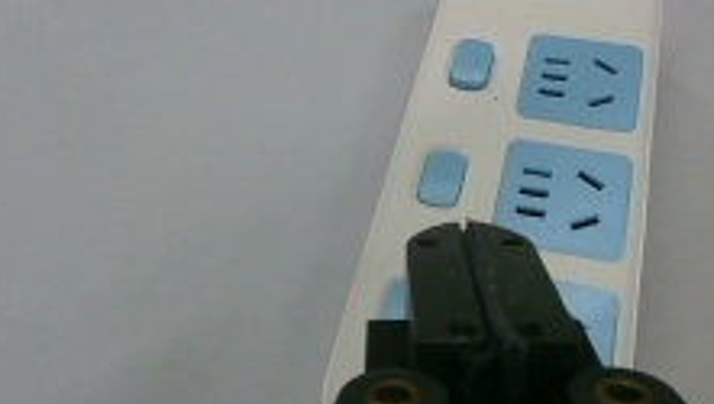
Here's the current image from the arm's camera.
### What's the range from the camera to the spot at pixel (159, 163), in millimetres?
about 248 millimetres

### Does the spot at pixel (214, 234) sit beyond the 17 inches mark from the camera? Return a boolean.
false

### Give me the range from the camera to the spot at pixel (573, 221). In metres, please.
about 0.184 metres

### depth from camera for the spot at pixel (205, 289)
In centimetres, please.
about 21.9 centimetres

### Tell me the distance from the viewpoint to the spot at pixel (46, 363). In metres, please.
about 0.211 metres

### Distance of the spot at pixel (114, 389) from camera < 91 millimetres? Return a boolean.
false

